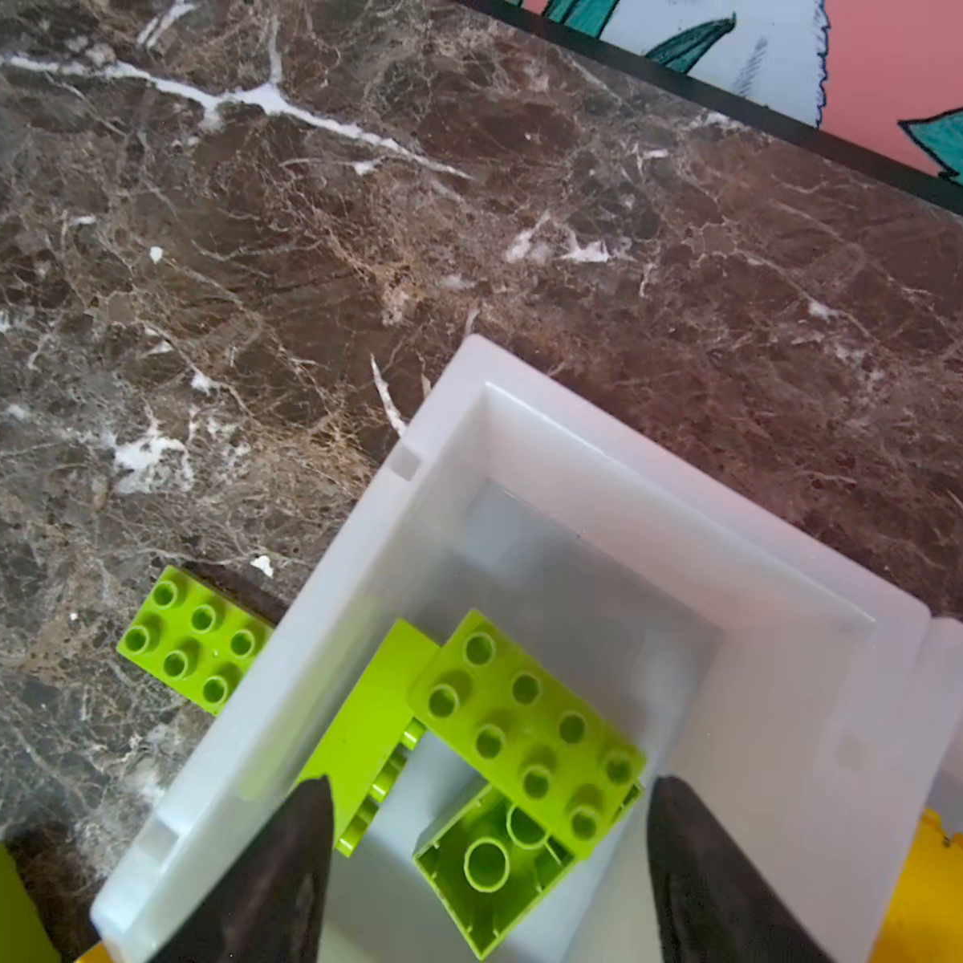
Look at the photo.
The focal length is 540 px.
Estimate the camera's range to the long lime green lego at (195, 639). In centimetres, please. 18.4 centimetres.
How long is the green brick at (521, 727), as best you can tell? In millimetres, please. 63 millimetres.
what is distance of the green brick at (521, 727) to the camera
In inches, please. 5.7 inches.
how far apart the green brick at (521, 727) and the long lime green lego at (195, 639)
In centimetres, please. 11.7 centimetres.
